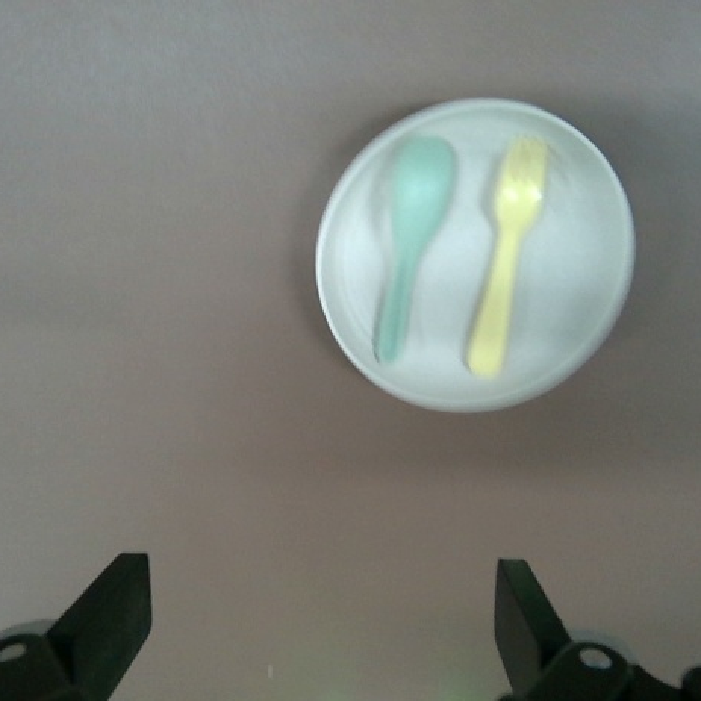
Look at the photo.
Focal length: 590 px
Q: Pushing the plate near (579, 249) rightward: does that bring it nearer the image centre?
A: No.
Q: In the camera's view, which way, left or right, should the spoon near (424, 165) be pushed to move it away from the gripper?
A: Right.
